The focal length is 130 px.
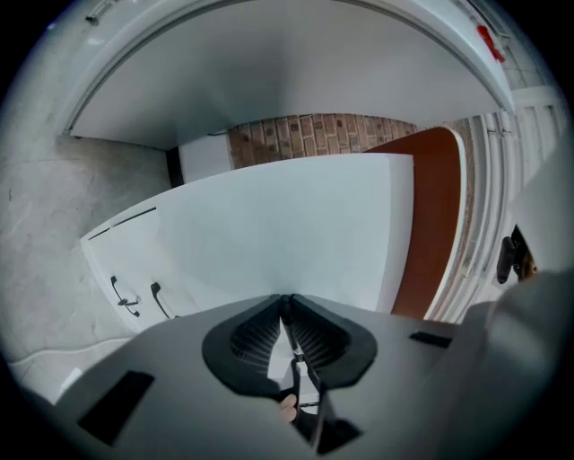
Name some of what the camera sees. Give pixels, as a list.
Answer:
- red-brown panel (439, 216)

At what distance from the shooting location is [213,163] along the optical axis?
0.577m

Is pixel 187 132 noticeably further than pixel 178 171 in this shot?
No

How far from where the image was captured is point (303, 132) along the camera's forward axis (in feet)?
1.871

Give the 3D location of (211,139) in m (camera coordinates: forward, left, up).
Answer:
(0.544, 0.372, 0.438)

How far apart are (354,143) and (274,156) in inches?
16.41

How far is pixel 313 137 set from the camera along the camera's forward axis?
57.8 cm

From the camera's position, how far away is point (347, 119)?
547 millimetres

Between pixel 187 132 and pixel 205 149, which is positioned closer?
pixel 187 132

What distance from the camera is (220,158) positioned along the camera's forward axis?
1.879 feet

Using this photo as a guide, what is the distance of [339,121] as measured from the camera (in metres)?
0.552

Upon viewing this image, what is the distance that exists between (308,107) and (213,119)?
39.1cm

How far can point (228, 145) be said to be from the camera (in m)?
0.569

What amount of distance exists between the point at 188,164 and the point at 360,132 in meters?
0.910

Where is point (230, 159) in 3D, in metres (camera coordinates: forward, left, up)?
(0.588, 0.276, 0.336)

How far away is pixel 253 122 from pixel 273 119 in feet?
0.320

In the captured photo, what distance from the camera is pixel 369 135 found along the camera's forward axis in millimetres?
567
